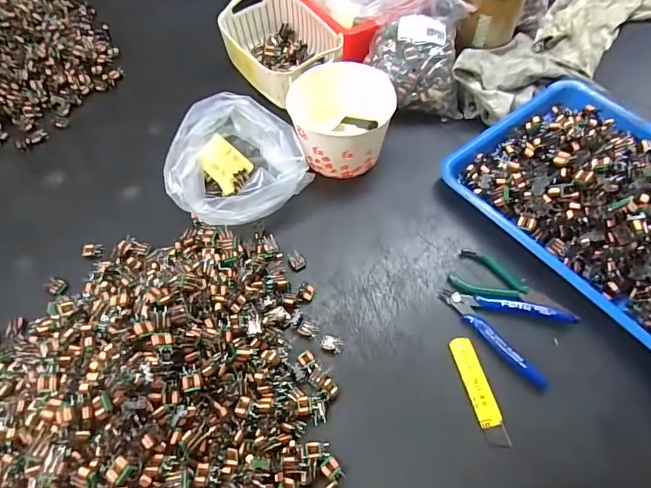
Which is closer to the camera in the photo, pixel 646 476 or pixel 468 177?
pixel 646 476

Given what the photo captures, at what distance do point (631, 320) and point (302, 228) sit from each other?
1.098ft

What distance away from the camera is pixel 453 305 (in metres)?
0.435

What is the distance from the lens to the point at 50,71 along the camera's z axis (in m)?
0.596

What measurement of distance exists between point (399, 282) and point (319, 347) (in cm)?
10.9

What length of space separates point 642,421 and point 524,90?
16.11 inches

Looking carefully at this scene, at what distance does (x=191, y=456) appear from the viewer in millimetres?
326

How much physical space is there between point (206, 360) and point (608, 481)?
1.146 feet

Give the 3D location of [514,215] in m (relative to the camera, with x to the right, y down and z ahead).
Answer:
(0.203, -0.030, 0.466)

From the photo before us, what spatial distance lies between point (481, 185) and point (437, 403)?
0.795 feet

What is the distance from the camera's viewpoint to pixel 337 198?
0.519m

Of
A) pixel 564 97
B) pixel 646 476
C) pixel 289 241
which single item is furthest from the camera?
pixel 564 97

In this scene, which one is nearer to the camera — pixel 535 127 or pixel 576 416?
pixel 576 416

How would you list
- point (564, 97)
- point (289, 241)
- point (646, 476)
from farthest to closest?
point (564, 97), point (289, 241), point (646, 476)

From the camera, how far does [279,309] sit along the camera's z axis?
1.410 feet

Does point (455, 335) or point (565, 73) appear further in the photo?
point (565, 73)

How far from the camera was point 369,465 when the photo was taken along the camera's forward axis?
37.3 cm

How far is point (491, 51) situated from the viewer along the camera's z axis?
0.612 m

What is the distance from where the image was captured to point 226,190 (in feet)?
1.675

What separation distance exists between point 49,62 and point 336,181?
42.6cm

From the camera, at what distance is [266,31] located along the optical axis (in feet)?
2.064

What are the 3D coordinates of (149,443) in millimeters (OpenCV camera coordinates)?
(-120, 136, 298)

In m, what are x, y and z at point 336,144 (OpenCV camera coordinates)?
(0.012, -0.109, 0.480)
